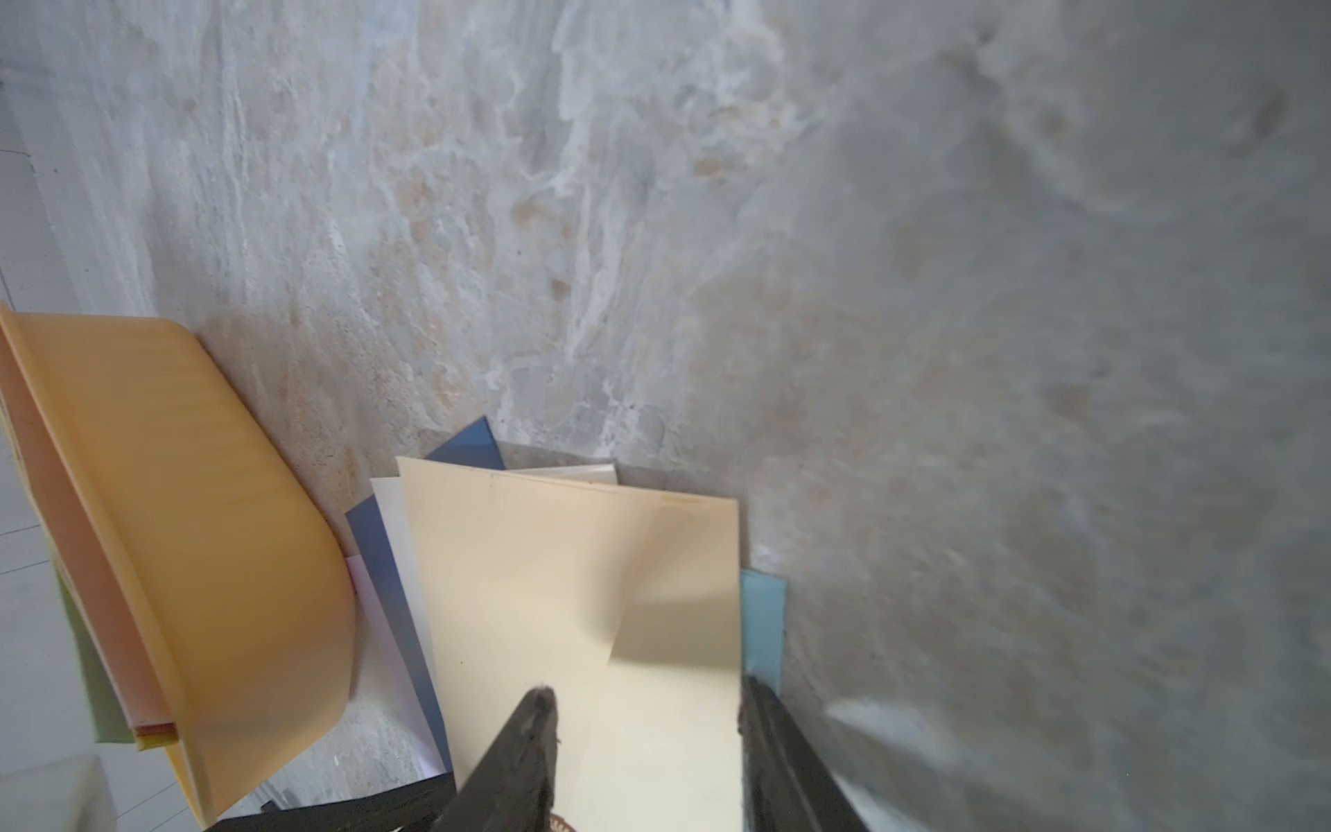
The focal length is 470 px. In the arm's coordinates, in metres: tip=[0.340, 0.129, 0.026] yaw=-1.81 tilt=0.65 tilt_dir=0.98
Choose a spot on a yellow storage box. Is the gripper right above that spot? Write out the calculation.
Yellow storage box: pixel (201, 567)
Going straight down, the gripper lands at: (682, 665)
Offset right in the picture ≈ -0.185 m
Offset up in the picture ≈ -0.017 m (measured in the arm's xy plane; from this camera angle, the point appears above the landing spot)
Picture right, in the arm's axes = (cos(yaw), sin(yaw)) = (cos(-1.81), sin(-1.81)) = (-0.237, -0.972)
Picture up, in the arm's axes = (-sin(yaw), cos(yaw)) = (0.972, -0.237)
Move = offset right × picture right + offset up × picture up = -0.185 × (-0.237, -0.972) + (-0.017) × (0.972, -0.237) = (0.027, 0.184) m
Target = tip + move = (0.340, 0.129) + (0.027, 0.184) = (0.367, 0.313) m
Length of the move = √(0.027² + 0.184²) = 0.186 m
Lined up (within 0.02 m)? 0.186 ≥ 0.02, so no
